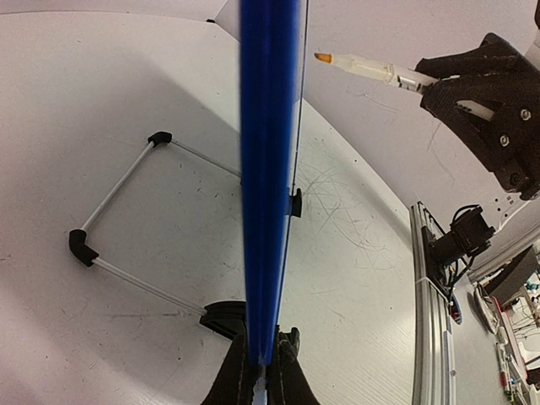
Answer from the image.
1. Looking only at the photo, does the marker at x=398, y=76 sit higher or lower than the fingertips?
Higher.
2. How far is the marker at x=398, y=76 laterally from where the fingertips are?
63 mm right.
